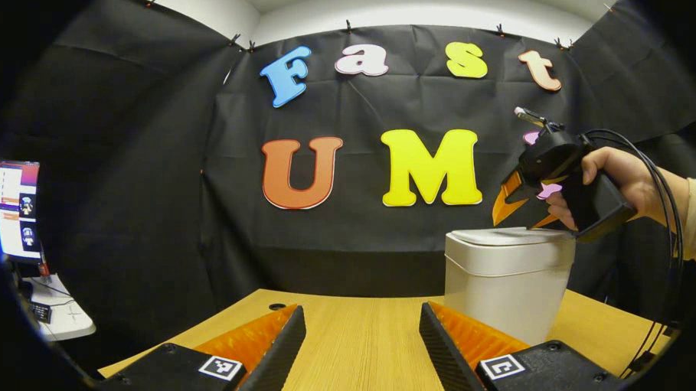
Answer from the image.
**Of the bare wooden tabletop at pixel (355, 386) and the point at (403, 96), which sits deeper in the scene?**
point at (403, 96)

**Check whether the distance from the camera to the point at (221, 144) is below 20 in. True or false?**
false

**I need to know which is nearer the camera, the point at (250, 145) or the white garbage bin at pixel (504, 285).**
white garbage bin at pixel (504, 285)

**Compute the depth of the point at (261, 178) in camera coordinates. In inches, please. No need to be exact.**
32

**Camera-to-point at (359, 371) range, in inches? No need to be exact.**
13

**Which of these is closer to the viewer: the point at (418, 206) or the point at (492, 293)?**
point at (492, 293)

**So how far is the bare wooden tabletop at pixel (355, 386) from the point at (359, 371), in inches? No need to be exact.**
2

